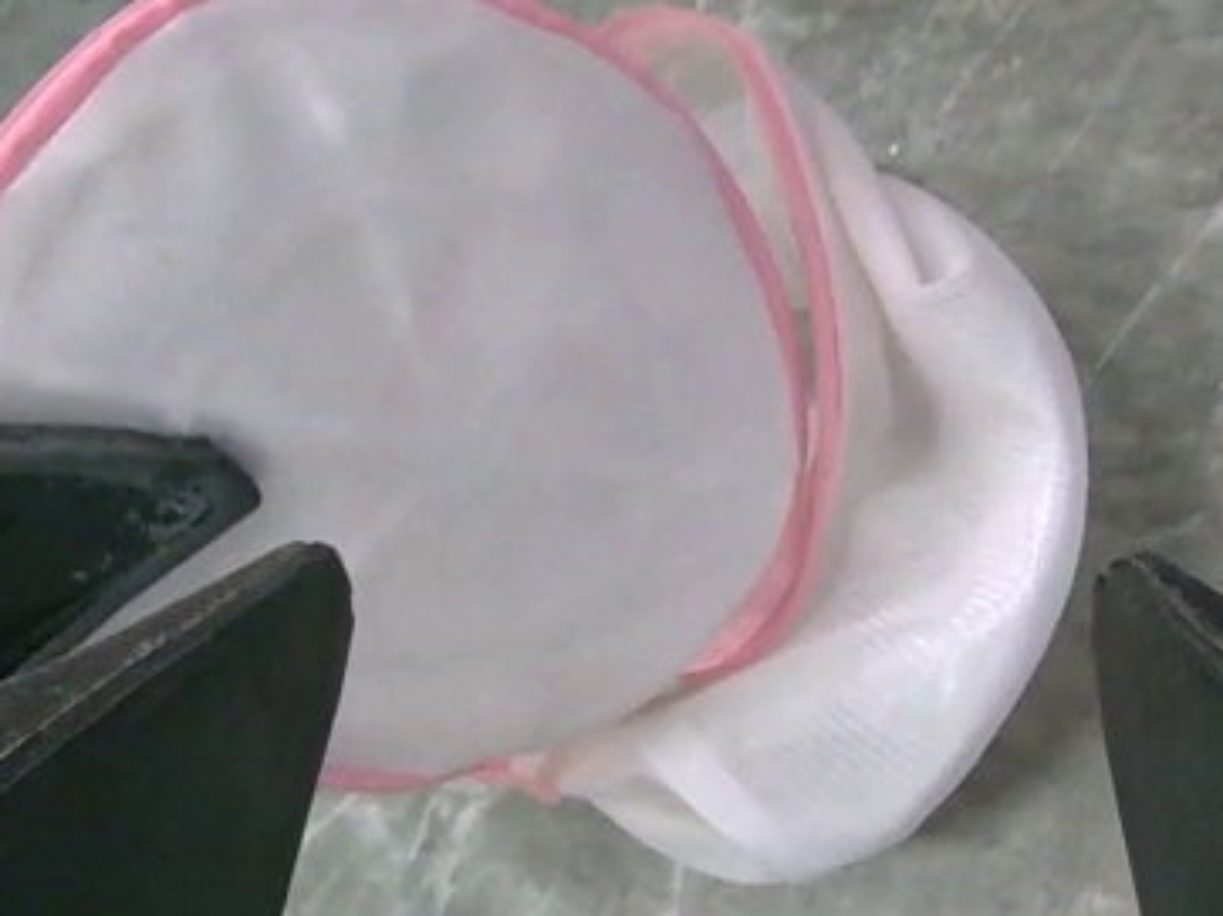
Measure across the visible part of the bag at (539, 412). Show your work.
Real span ≈ 19.7 cm
Endpoints: (96, 36), (961, 771)
Span in pixels = √((961 - 96)² + (771 - 36)²) = 1135 px
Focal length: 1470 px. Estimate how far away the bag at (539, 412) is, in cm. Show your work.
Distance from the camera = focal length · real span / span in pixels = 1470 · 19.7 / 1135 = 25.5 cm
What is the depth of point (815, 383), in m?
0.29
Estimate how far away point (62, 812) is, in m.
0.09
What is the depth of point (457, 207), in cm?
24.9
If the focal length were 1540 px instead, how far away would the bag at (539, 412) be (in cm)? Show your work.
Distance from the camera = focal length · real span / span in pixels = 1540 · 19.7 / 1135 = 26.7 cm
